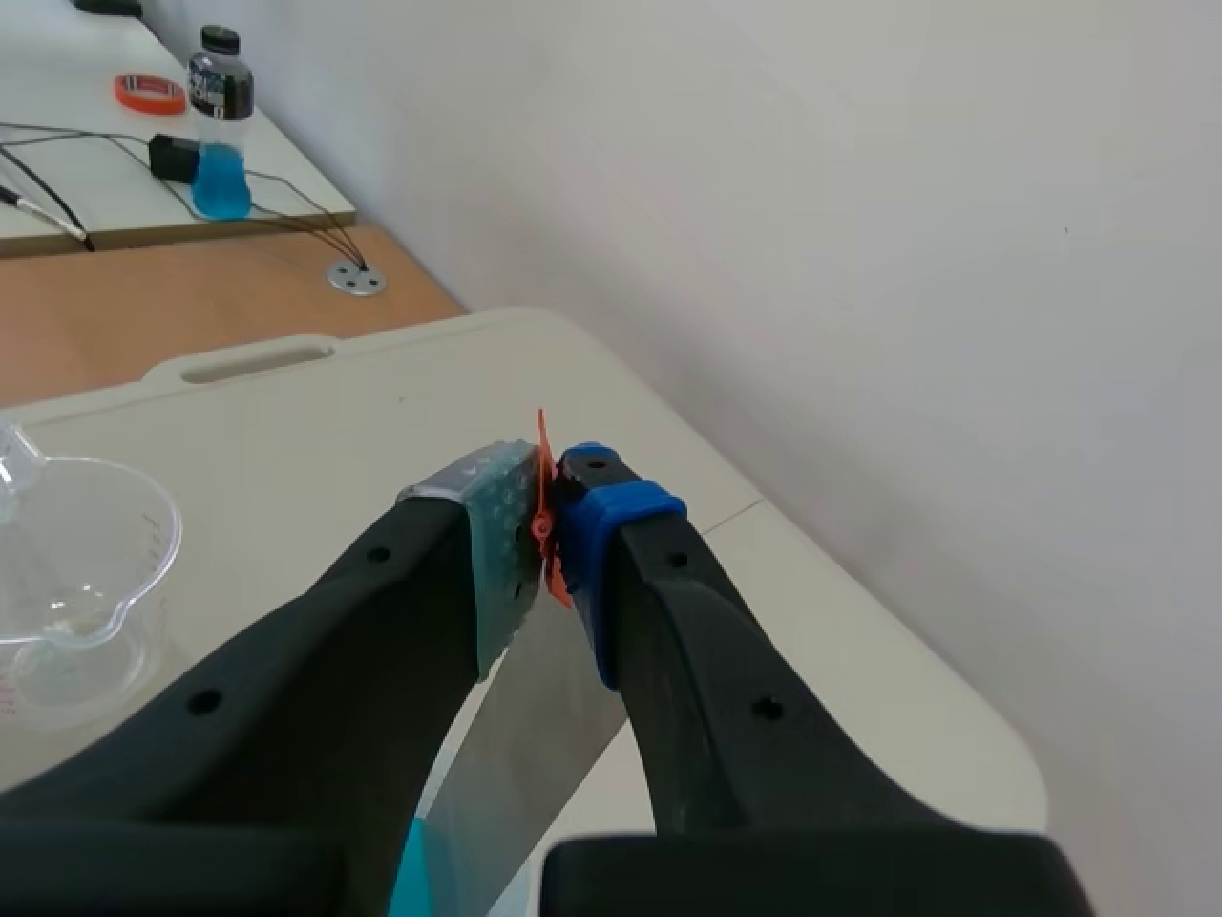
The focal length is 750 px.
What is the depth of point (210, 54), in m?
0.82
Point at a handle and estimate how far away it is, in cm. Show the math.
Location: (239, 362)
Opposite edges: (146, 380), (339, 341)
Size in the image = √((339 − 146)² + (380 − 341)²) = 197 px
Physical size ≈ 12.6 cm
Depth = focal length × physical size / size in the image = 750 × 12.6 / 197 = 48.0 cm
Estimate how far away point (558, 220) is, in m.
0.83
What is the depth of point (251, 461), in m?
0.44
